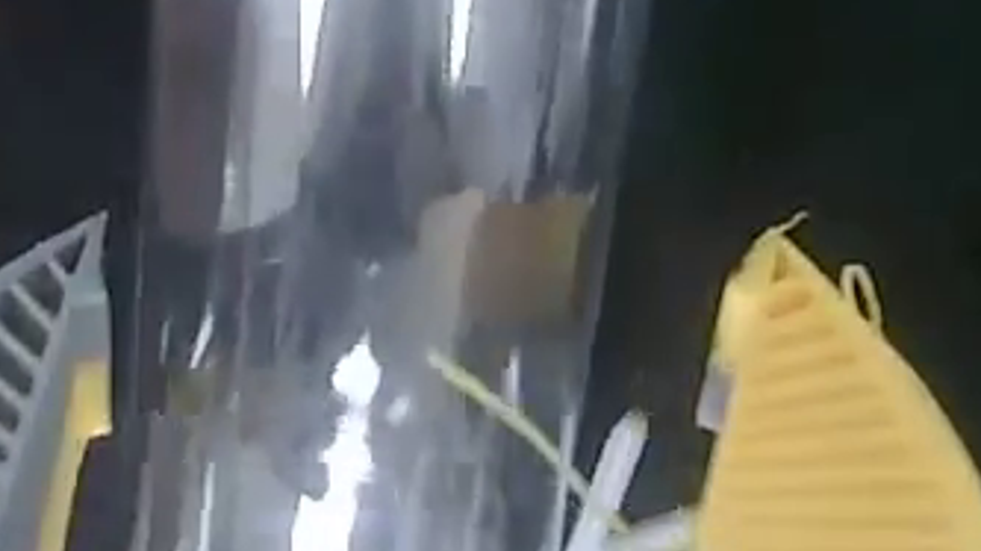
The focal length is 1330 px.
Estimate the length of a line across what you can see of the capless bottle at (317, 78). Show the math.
Physical span ≈ 5.7 cm
Edge pixels: (147, 67), (632, 100)
Span in pixels = sqrt((632 - 147)^2 + (100 - 67)^2) = 486 px
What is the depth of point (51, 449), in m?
0.127
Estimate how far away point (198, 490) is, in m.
0.141
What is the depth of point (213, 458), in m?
0.141
